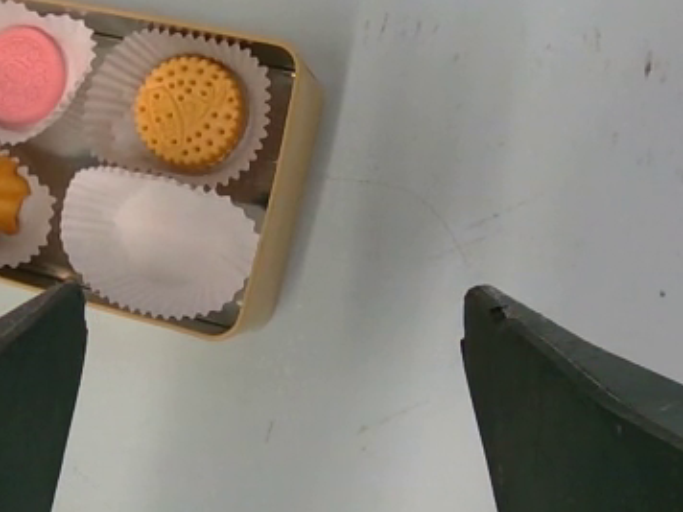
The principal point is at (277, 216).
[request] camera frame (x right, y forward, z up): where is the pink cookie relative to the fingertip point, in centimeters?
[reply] (-12.0, 19.2, 8.3)
